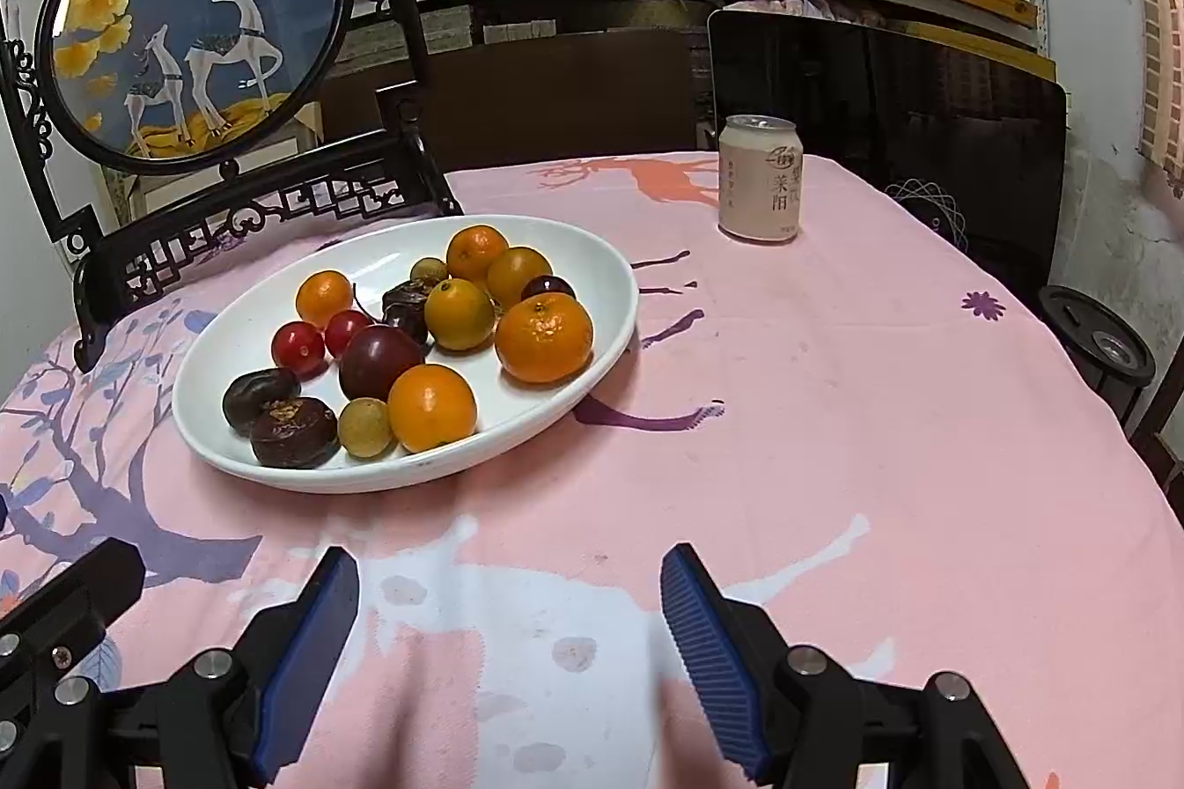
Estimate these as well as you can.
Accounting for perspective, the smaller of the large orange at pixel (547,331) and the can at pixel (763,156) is the large orange.
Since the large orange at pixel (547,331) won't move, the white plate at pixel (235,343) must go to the right in the image to meet it.
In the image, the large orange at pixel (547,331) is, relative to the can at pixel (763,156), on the left.
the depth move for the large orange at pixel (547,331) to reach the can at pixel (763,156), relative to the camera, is farther
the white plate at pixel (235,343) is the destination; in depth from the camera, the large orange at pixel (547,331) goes farther
